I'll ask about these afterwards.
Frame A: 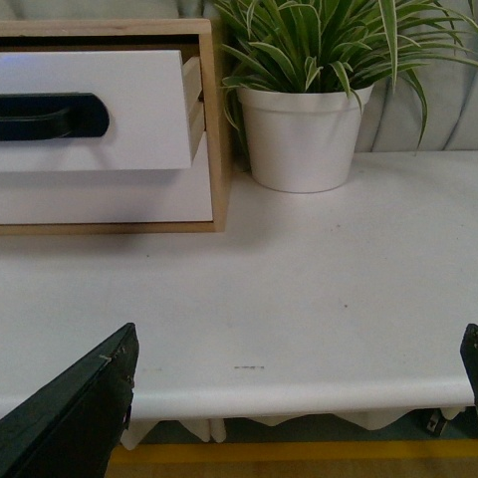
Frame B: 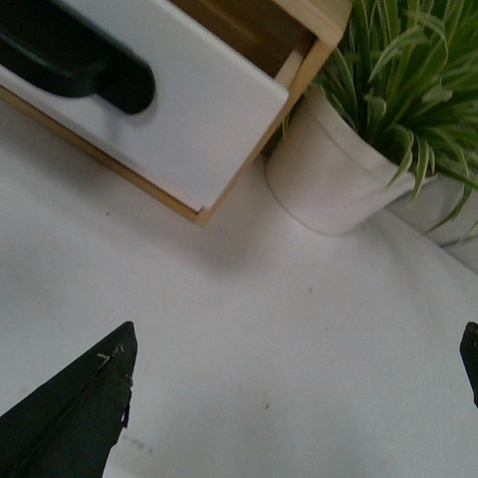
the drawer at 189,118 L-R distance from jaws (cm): 4 to the left
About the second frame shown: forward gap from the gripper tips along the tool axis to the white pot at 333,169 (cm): 32
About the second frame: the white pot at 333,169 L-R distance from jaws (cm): 7 to the right
